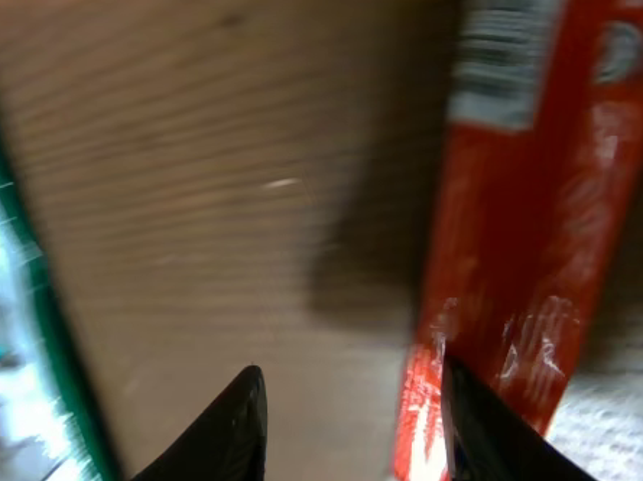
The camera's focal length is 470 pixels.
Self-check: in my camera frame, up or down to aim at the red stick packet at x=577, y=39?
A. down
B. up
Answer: B
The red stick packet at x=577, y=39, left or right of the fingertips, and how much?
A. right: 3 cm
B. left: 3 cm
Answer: A
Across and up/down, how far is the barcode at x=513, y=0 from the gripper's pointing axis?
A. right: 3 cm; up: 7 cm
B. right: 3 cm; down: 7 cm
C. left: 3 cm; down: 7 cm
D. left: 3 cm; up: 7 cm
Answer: A
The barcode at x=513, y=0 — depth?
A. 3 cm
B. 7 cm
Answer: B
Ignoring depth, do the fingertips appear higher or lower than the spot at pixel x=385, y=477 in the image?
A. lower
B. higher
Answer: B
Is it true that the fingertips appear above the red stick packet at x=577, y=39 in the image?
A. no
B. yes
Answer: A
